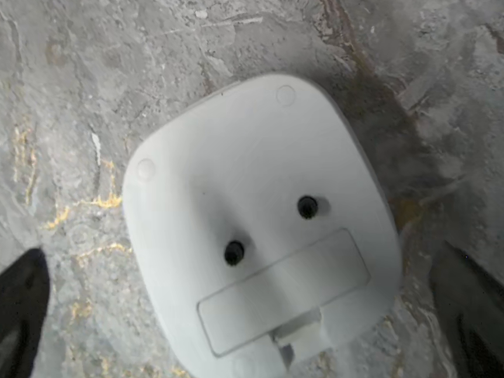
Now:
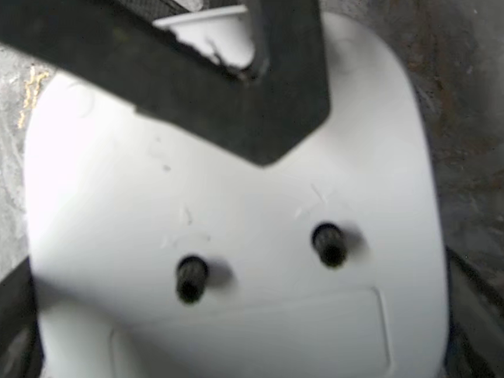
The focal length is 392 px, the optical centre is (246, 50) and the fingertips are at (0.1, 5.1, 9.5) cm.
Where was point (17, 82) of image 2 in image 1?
[6, 143]
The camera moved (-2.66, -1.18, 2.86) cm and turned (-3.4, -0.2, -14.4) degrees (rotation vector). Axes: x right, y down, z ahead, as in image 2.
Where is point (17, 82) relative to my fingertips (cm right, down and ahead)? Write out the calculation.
Same point in image 1: (6, 143)
Lens distortion: small, but non-square pixels can throw off triangulation
Estimated depth ~ 16.9 cm
Right of the camera = (x - centre x) * depth / focal length = (17 - 246) * 16.9 / 392 = -9.9 cm
Down from the camera = (y - centre y) * depth / focal length = (82 - 50) * 16.9 / 392 = 1.4 cm
Offset = (right, down, depth) - fingertips = (-9.9, 1.4, 16.9) - (0.1, 5.1, 9.5) = (-10.0, -3.7, 7.4) cm
Between the fingers? no
